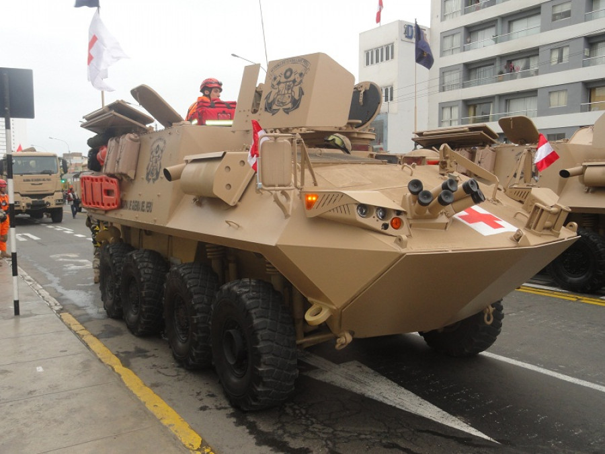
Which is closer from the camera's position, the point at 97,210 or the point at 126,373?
the point at 126,373

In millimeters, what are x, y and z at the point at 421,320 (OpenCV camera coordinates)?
(797, 624, 3951)

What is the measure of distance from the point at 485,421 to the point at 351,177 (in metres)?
1.92

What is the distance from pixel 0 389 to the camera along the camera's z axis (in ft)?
15.0

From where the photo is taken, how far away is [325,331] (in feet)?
14.4

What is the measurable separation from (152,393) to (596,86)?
26571 mm

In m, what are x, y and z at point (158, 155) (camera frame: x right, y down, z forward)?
(-1.45, -0.72, 5.93)

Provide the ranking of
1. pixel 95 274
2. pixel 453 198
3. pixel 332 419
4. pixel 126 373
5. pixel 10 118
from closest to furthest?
1. pixel 453 198
2. pixel 332 419
3. pixel 126 373
4. pixel 10 118
5. pixel 95 274

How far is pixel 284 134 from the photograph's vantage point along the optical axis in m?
3.59

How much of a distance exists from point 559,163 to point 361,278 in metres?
7.03

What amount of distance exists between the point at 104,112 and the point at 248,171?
298cm

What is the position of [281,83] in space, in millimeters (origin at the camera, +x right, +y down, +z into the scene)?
(-176, -1236, 5082)

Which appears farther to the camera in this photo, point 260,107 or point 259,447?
point 260,107

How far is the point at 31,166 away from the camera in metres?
21.7

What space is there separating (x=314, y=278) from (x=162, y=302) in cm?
285

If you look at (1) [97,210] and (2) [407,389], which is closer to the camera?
(2) [407,389]

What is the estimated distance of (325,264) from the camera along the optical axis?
11.5ft

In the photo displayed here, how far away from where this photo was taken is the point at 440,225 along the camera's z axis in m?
3.63

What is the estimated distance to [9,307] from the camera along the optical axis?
7434 millimetres

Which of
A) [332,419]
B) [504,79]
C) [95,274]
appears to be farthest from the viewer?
[504,79]

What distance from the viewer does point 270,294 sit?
4.07 metres

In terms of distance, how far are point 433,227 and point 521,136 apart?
2.84 meters

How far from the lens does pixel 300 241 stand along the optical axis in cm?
351
